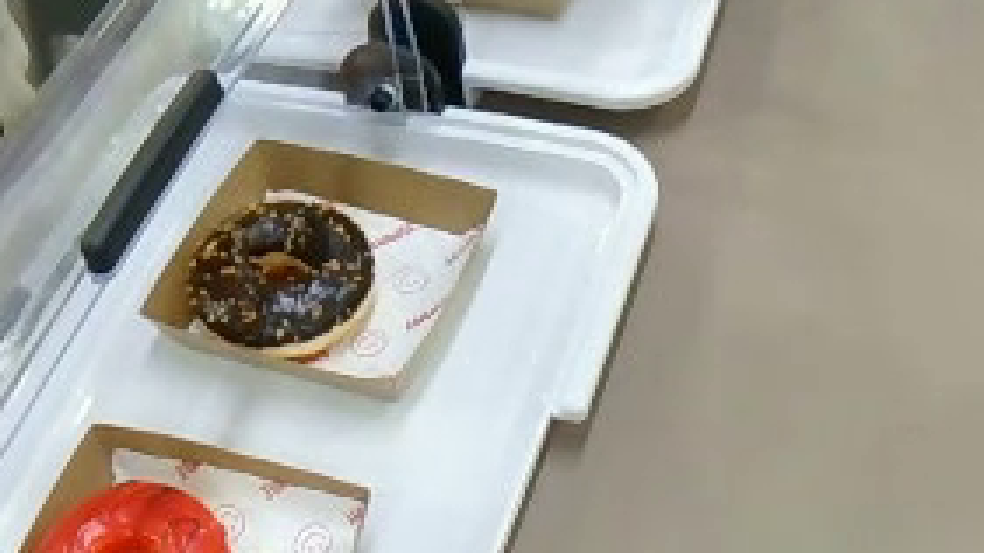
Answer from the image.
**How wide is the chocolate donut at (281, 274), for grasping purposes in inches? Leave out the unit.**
3.6

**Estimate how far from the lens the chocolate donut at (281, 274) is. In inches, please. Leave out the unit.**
24.2

